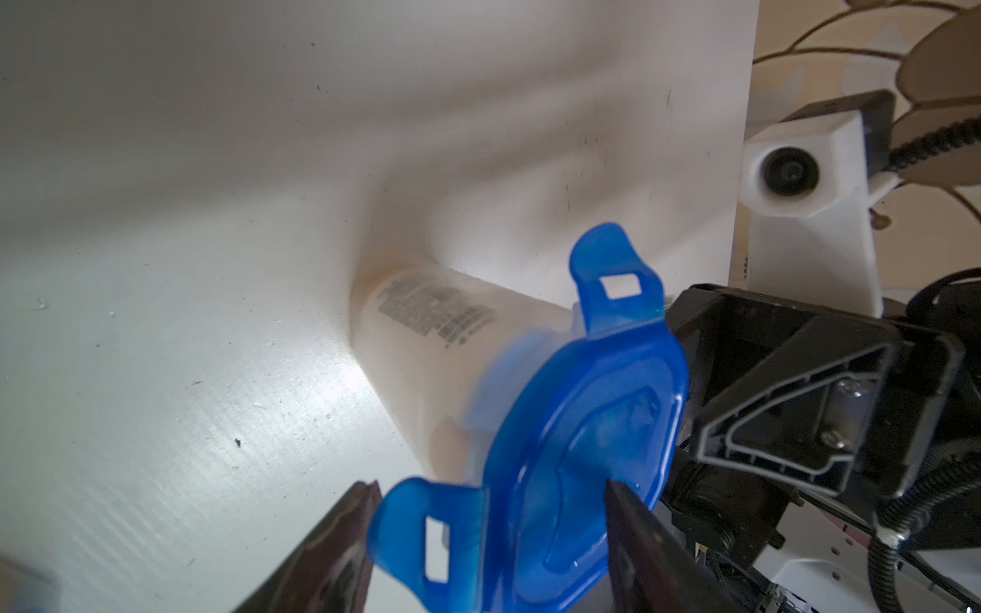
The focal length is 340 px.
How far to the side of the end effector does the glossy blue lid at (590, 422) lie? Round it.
Right by 3 centimeters.
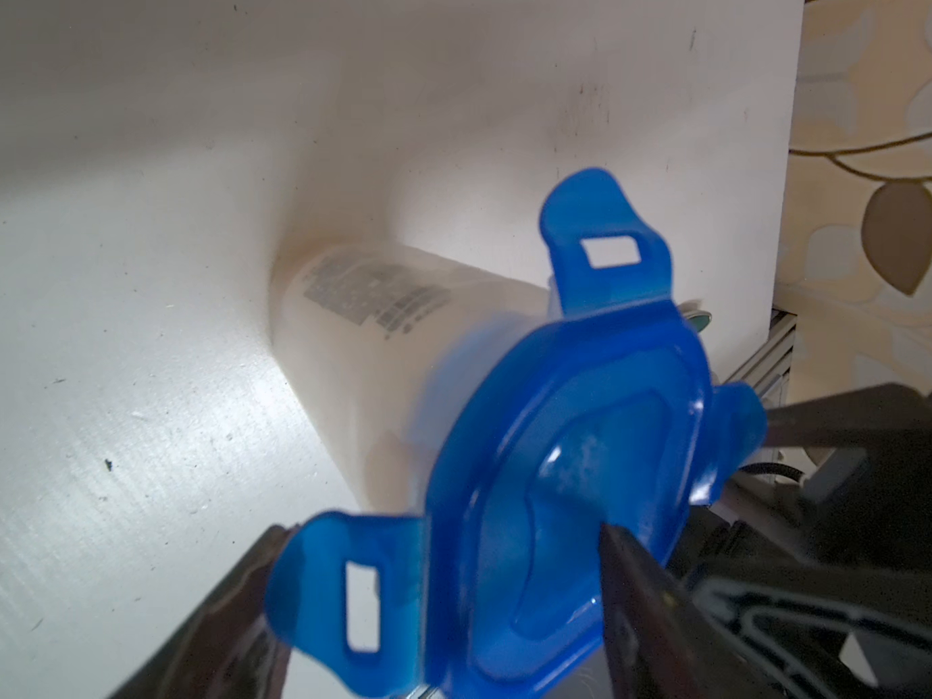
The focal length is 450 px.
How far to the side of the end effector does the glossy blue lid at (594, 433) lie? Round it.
Right by 3 centimeters.
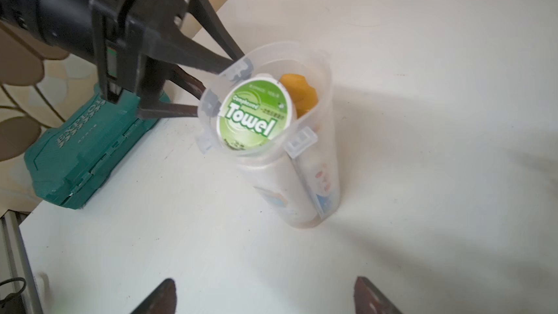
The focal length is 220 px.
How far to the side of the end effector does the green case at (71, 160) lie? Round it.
Left by 31 centimeters.
